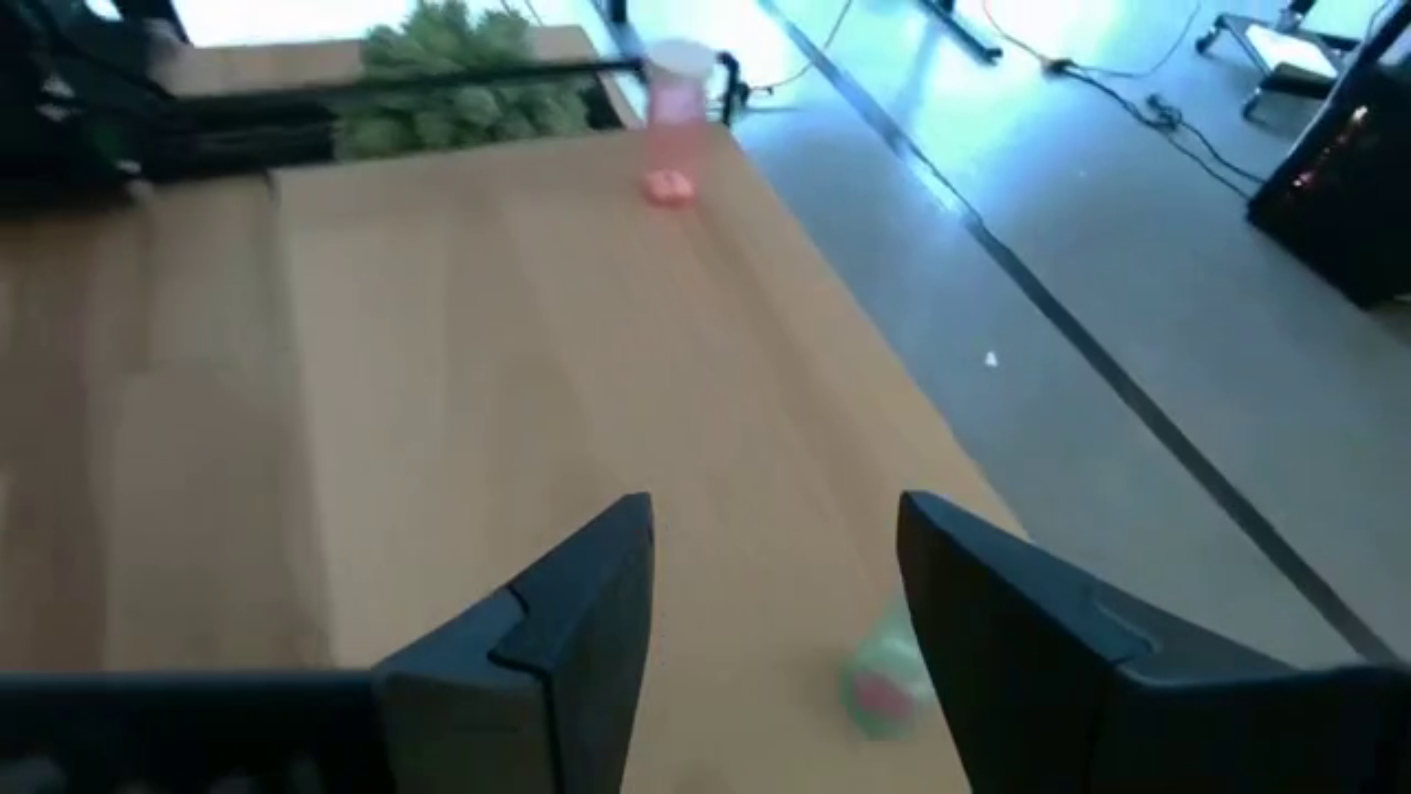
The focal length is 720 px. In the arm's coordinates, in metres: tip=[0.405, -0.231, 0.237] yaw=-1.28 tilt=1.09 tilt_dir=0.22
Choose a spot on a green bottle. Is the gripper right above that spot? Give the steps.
Green bottle: pixel (887, 676)
Spot straight below the gripper: (711, 709)
Offset right in the image: about 0.046 m
Offset up in the image: about 0.010 m
Image right, in the arm's axes = (cos(yaw), sin(yaw)) = (cos(-1.28), sin(-1.28)) = (0.287, -0.958)
Image up, in the arm's axes = (-sin(yaw), cos(yaw)) = (0.958, 0.287)
Move = offset right * image right + offset up * image up = 0.046 * (0.287, -0.958) + 0.010 * (0.958, 0.287) = (0.023, -0.041) m
Target = tip + move = (0.405, -0.231) + (0.023, -0.041) = (0.428, -0.272) m
Length of the move = sqrt(0.023^2 + (-0.041)^2) = 0.047 m
Lined up (within 0.02 m)? 0.047 >= 0.02, so no
